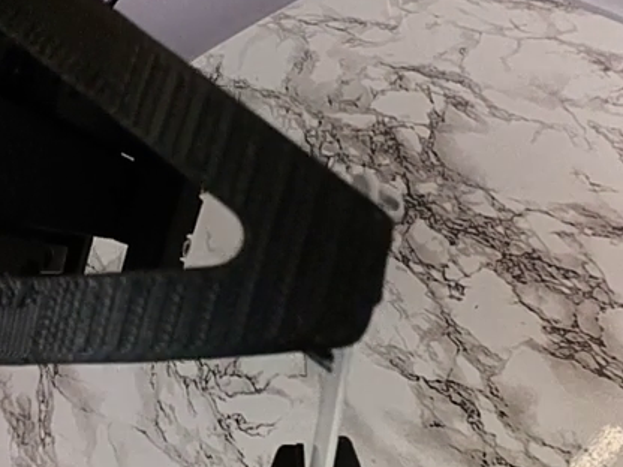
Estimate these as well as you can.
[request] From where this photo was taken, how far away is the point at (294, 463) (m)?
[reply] 0.084 m
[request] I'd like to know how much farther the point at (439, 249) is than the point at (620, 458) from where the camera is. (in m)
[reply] 0.111 m
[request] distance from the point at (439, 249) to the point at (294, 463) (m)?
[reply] 0.264 m
